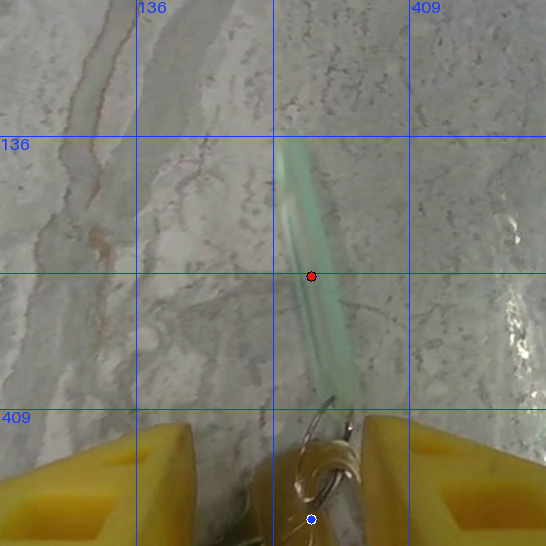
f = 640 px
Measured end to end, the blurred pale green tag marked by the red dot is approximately 5.7 cm.
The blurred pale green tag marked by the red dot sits 11.6 cm from the camera.
